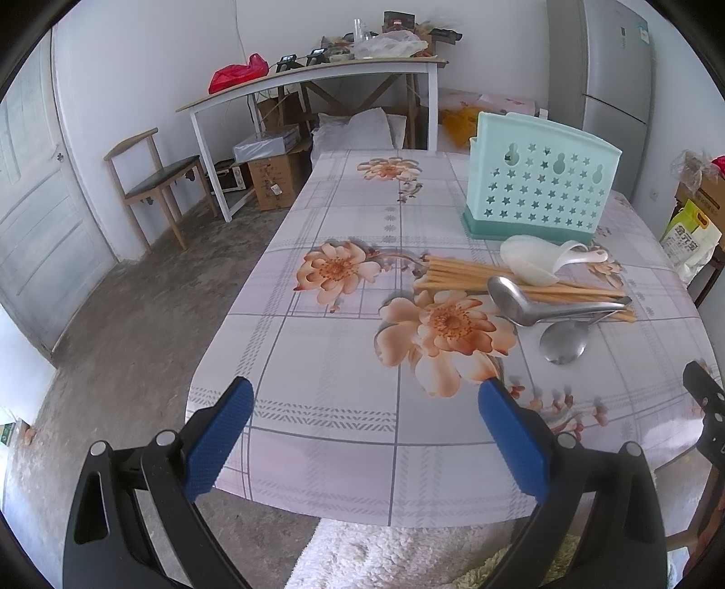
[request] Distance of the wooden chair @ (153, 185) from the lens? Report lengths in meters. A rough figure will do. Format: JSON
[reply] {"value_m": 0.96}
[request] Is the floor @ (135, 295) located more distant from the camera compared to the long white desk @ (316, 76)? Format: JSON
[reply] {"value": true}
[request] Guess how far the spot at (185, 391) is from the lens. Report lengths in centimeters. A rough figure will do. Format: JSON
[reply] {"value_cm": 70}
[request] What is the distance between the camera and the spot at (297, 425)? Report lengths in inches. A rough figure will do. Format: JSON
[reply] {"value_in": 6}
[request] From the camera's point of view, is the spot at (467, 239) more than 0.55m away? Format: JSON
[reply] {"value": false}
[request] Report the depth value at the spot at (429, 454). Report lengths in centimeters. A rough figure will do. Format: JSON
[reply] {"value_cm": 14}
